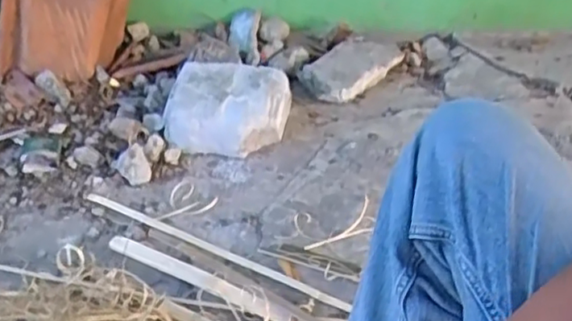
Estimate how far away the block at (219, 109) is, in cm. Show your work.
Endpoints: (164, 108), (290, 108)
Actual size: about 26.5 cm
Size in pixels = 290 - 164 = 126 px
Focal length: about 630 px
Depth = focal length * actual size / size in pixels = 630 * 26.5 / 126 = 132.5 cm
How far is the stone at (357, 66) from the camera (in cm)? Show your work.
Endpoints: (313, 97), (395, 45)
Actual size: about 22.6 cm
Size in pixels = sqrt((395 - 313)^2 + (97 - 45)^2) = 97 px
Depth = focal length * actual size / size in pixels = 630 * 22.6 / 97 = 146.8 cm
